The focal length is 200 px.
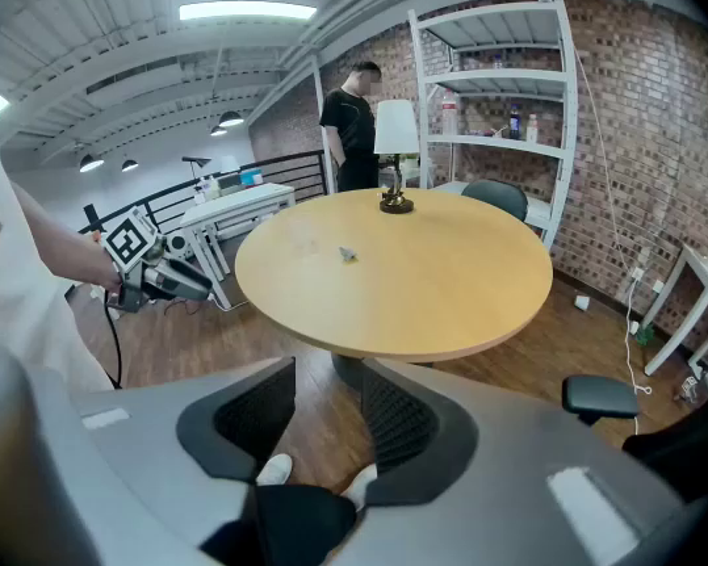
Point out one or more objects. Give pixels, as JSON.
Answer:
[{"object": "white shelf", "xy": [502, 76]}]

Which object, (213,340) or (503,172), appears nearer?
(213,340)

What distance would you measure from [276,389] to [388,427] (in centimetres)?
5.3

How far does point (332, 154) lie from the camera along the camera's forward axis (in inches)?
49.75

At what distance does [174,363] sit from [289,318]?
1.382 meters

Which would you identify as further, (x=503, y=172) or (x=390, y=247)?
(x=503, y=172)

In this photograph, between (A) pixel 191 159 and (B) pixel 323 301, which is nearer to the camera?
(B) pixel 323 301

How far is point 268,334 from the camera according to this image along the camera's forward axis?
1241mm

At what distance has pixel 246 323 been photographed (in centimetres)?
131.7

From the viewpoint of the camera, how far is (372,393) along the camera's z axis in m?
0.092

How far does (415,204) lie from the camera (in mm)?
776

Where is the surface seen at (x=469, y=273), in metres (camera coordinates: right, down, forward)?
(0.244, -0.016, 0.395)

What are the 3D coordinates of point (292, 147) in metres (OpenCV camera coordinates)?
(-1.370, -3.111, 3.817)

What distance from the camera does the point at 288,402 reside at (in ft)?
0.300

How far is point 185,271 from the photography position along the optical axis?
0.294m

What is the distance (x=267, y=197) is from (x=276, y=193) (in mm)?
72

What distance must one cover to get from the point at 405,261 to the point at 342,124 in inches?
49.48

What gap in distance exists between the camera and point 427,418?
59mm
